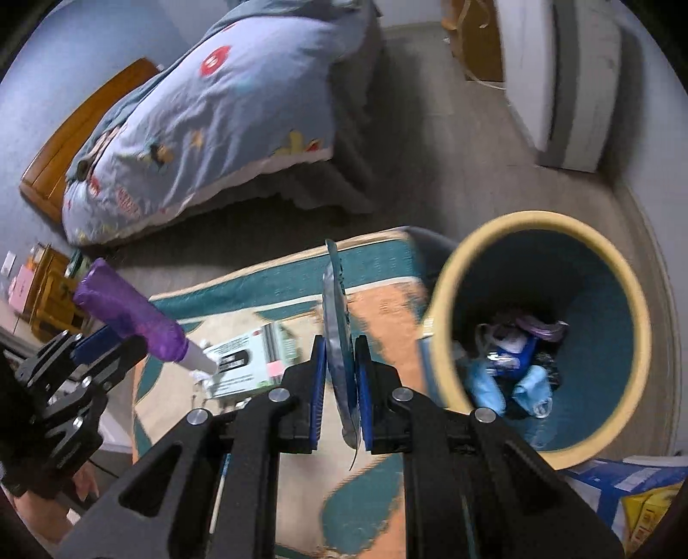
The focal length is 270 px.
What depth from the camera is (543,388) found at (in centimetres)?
28.5

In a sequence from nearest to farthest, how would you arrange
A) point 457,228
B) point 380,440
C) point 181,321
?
point 380,440 → point 181,321 → point 457,228

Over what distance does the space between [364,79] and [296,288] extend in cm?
82.5

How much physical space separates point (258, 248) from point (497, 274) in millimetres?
626

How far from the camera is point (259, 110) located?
0.311 metres

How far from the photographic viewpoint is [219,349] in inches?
11.99

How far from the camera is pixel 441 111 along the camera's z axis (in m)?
0.772

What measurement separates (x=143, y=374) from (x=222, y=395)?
24.2cm

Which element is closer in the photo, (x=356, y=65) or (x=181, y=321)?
(x=181, y=321)

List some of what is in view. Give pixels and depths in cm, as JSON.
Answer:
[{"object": "patterned rug", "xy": [379, 318], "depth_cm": 27.0}, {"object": "trash bin", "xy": [447, 318], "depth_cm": 21.8}, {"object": "silver foil packet", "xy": [336, 310], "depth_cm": 10.3}]

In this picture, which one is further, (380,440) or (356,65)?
(356,65)

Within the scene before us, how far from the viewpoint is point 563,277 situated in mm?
255

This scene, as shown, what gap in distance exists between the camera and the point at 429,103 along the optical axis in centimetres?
81.9

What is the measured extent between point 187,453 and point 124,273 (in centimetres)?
152.5

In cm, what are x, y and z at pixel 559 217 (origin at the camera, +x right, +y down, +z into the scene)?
(24.2, -7.1, 21.2)

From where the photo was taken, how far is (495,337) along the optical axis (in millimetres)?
337

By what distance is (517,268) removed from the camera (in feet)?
0.917

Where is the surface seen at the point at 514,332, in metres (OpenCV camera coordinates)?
(0.271, 0.079, 0.344)
